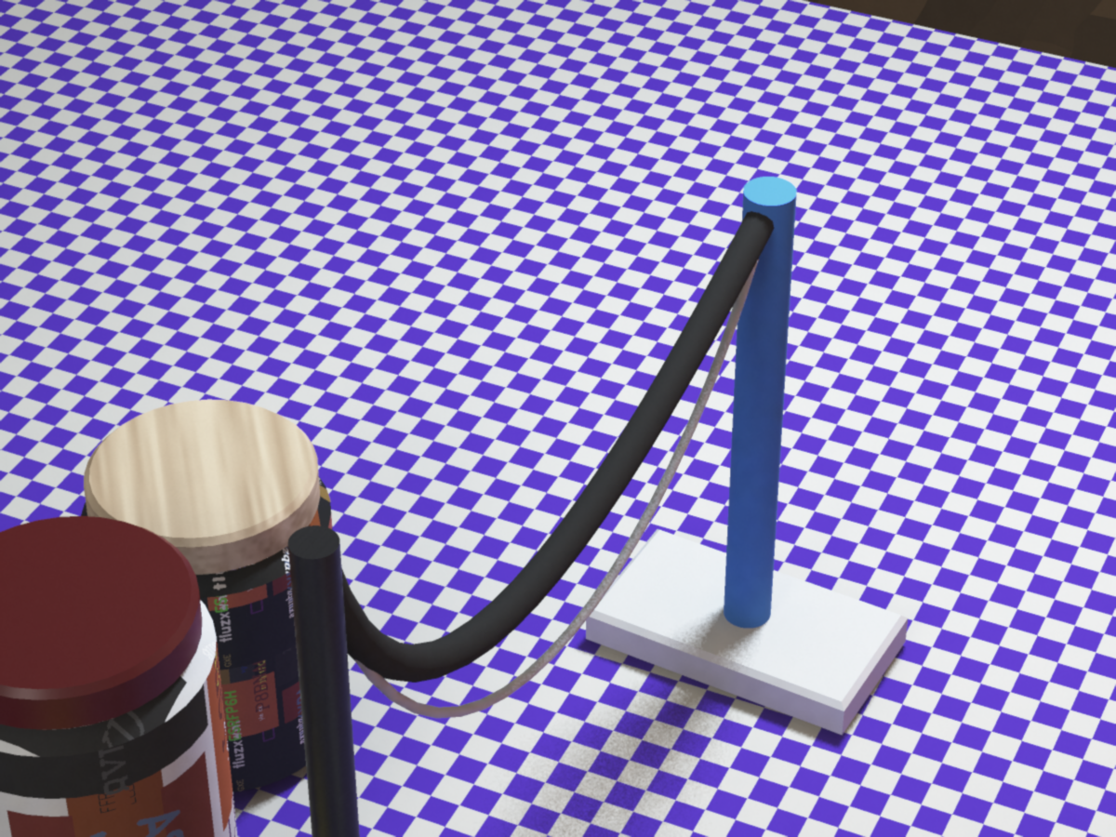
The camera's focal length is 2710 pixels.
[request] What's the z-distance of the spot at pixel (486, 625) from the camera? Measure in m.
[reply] 0.741 m or so.
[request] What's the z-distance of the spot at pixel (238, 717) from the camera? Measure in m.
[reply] 0.872 m or so.
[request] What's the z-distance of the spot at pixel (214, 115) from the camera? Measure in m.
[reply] 1.240 m or so.
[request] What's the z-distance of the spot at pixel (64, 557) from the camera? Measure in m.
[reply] 0.766 m or so.
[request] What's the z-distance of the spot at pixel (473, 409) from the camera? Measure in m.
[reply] 1.065 m or so.
